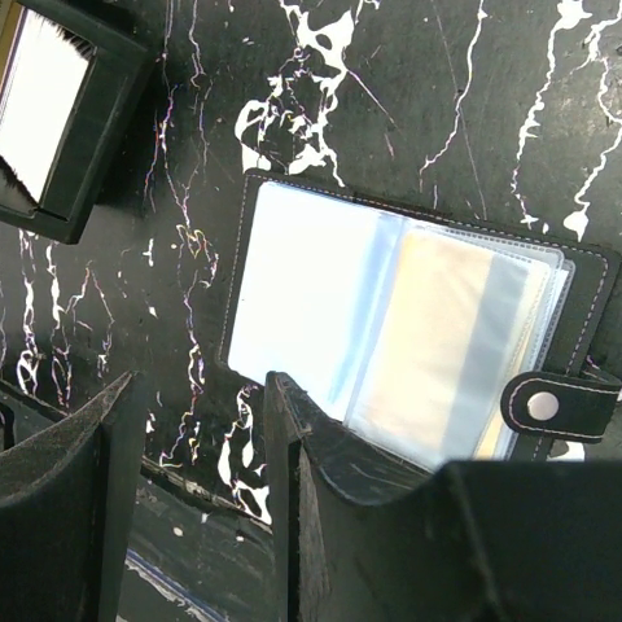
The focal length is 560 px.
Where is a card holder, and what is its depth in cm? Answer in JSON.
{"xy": [334, 252], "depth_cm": 24.4}
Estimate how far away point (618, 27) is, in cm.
17.8
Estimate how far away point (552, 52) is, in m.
0.19
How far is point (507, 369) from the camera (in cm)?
20.5
